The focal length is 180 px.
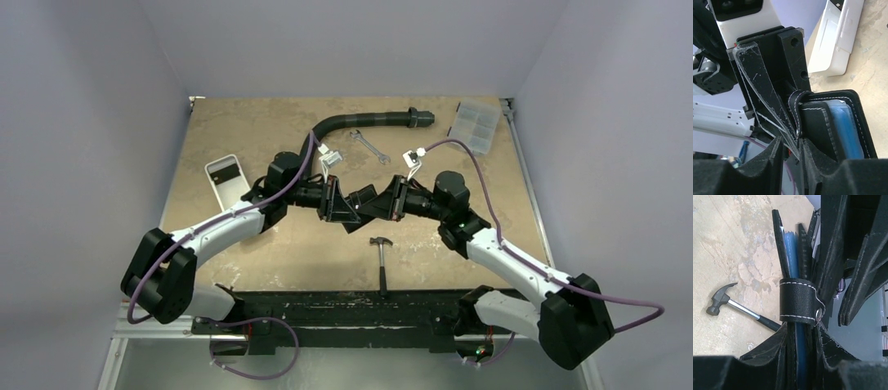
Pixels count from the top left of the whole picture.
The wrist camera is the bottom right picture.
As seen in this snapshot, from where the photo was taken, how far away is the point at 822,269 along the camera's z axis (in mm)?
105

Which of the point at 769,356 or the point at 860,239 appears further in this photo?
the point at 860,239

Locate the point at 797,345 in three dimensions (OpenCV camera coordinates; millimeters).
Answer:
(4, 28, 91)

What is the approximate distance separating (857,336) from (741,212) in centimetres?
51.4

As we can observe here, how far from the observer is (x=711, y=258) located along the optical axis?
31.1cm

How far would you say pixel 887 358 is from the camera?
690 mm

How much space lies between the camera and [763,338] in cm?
34.2

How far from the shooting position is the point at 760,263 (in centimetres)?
38.3

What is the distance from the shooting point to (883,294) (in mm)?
925

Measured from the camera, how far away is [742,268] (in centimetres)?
34.9

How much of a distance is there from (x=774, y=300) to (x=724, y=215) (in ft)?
0.623

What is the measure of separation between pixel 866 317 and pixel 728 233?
22.94 inches

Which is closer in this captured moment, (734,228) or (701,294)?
(701,294)

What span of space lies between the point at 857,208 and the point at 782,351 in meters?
0.108

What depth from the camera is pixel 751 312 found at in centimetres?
32.6

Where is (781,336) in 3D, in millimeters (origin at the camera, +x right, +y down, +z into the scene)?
(-5, 25, 101)

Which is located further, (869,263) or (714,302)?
(714,302)
